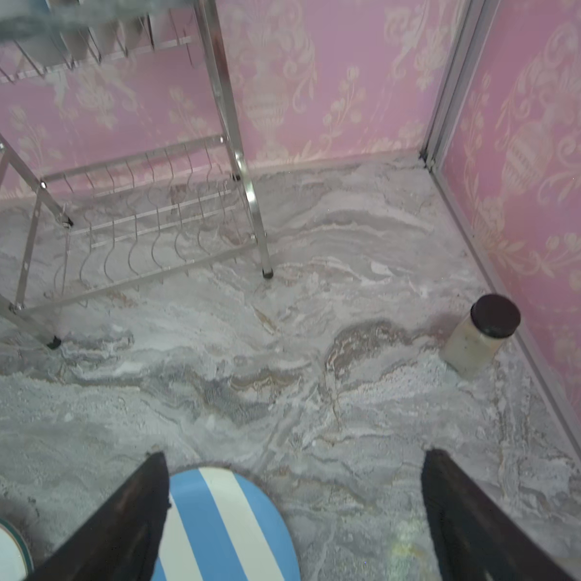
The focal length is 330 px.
Operator: If you stood where the camera is, facing the same way, which way, left or right, would you turn your head to look straight at the black-lidded jar?
Robot: right
Operator: Which half of the photo would a careless crop have to discard to lose the black-lidded jar, left or right?
Robot: right
